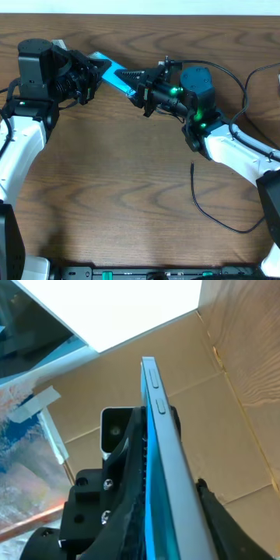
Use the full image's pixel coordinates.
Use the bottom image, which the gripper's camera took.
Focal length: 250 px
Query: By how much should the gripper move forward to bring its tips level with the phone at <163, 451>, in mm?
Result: 7 mm
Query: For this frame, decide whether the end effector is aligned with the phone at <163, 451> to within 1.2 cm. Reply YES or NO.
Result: NO
